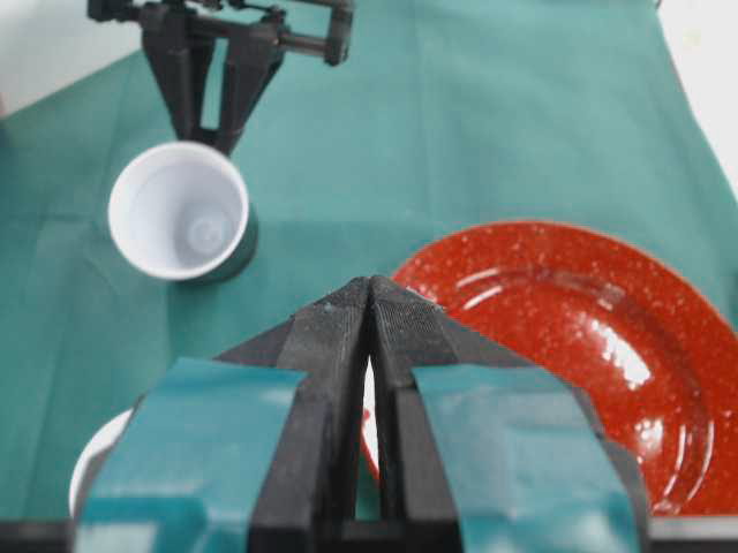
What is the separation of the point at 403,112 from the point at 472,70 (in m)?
0.080

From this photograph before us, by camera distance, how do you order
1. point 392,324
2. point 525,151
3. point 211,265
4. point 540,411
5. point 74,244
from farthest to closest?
point 525,151
point 74,244
point 211,265
point 392,324
point 540,411

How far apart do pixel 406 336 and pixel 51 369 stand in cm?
39.5

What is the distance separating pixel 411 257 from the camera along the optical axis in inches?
19.24

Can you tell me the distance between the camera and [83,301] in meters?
0.476

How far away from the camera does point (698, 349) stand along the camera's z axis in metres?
0.472

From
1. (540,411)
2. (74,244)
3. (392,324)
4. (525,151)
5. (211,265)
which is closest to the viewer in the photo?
(540,411)

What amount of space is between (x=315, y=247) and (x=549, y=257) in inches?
6.33

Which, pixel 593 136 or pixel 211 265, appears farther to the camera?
pixel 593 136

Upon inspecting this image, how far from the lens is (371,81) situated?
23.83 inches

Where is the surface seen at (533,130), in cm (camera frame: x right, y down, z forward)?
(13.8, -11.3, 58.7)

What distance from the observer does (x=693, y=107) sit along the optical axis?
61.8cm

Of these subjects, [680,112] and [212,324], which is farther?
[680,112]

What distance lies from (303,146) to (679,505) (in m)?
0.353

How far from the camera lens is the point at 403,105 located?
59.3 cm

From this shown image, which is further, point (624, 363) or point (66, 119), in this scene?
point (66, 119)

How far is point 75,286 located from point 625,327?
0.364m

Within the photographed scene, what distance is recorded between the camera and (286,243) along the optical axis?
0.511 m

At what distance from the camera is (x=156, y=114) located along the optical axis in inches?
22.45

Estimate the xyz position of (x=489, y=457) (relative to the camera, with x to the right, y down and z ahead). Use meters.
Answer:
(0.013, 0.018, 0.072)

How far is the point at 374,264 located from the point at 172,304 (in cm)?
13.7

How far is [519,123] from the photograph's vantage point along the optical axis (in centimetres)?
59.0

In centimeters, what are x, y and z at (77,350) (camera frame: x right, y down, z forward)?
(-17.7, 4.9, 45.7)
